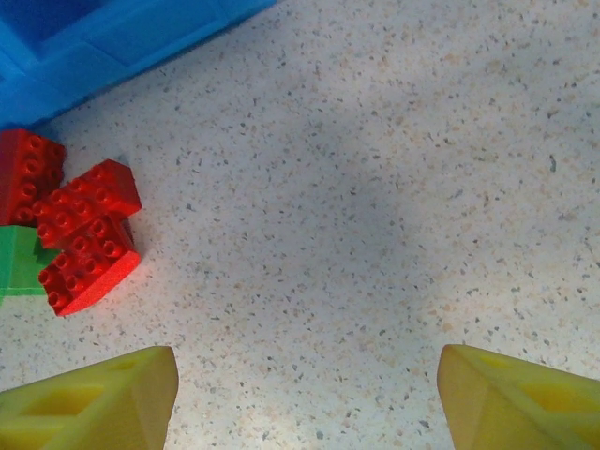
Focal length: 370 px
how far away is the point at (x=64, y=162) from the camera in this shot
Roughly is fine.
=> 26 centimetres
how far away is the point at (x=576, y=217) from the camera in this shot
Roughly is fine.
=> 16 centimetres
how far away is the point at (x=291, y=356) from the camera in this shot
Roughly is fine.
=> 19 centimetres
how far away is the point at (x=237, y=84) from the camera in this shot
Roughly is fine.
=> 23 centimetres
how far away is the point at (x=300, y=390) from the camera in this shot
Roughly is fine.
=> 18 centimetres
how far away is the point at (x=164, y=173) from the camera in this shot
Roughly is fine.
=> 23 centimetres
